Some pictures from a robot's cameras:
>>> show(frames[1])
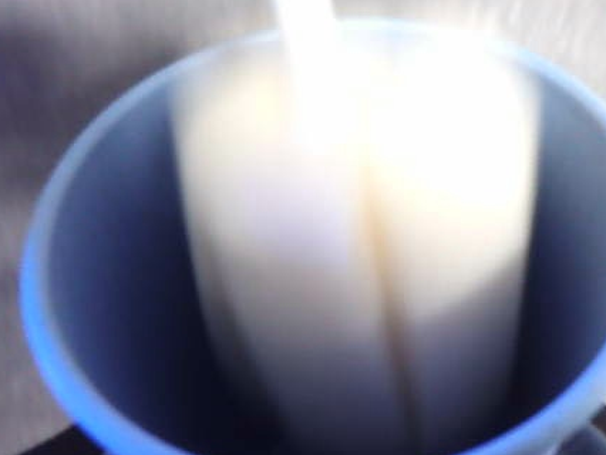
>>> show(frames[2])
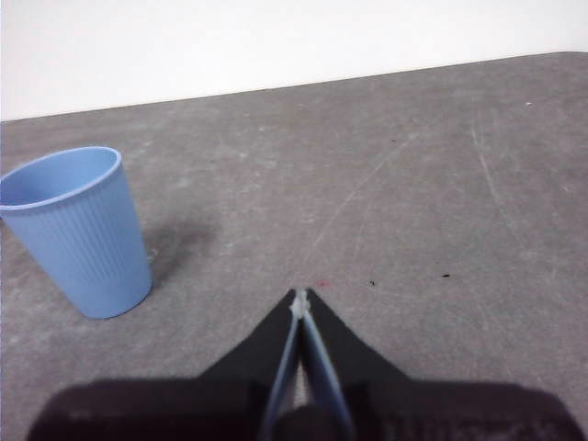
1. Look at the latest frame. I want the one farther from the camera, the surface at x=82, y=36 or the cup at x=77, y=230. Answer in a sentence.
Checking the surface at x=82, y=36 against the cup at x=77, y=230, the farther from the camera turns out to be the surface at x=82, y=36.
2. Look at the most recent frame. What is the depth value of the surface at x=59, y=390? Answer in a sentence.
Measured from the camera, the surface at x=59, y=390 is 25.8 cm away.
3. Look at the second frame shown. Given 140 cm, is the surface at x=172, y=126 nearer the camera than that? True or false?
true
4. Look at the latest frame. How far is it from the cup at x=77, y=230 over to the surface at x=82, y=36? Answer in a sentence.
Measured in 3D, the distance from the cup at x=77, y=230 to the surface at x=82, y=36 is 56.7 cm.
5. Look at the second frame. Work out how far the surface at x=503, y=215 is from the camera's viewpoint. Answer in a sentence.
From the lens, the surface at x=503, y=215 is about 34.6 cm away.
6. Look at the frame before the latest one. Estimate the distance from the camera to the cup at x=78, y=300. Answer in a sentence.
From where the picture was taken, the cup at x=78, y=300 is about 8.5 cm away.
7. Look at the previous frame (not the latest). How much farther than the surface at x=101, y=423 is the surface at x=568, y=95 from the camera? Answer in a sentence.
Behind the surface at x=101, y=423, at a greater camera distance, sits the surface at x=568, y=95, by 2.4 cm.
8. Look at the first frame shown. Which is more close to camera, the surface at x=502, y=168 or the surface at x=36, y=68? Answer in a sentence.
Between the surface at x=502, y=168 and the surface at x=36, y=68, the one that comes first in depth is the surface at x=502, y=168.
